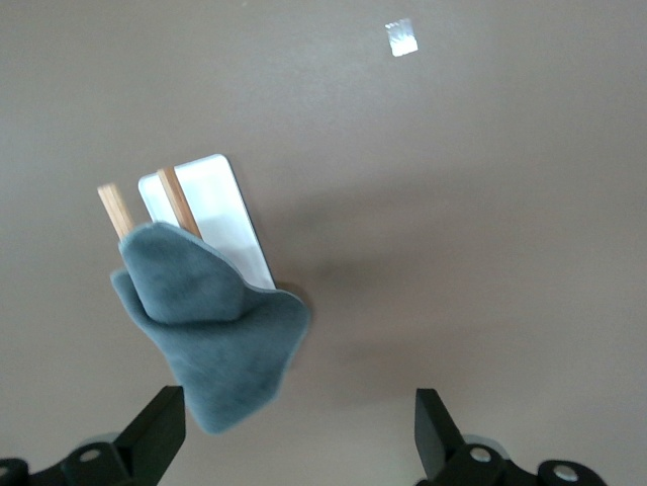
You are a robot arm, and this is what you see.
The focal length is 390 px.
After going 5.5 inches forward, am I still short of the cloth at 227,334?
Yes.

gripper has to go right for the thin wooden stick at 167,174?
No.

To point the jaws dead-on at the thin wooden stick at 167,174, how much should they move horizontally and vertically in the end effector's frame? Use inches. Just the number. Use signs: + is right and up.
-5.0, 4.3

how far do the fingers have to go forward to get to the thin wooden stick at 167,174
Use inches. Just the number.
7.1

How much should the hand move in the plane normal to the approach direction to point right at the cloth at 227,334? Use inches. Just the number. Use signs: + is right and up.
-3.1, -1.3

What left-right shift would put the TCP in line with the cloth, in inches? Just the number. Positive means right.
-3.1

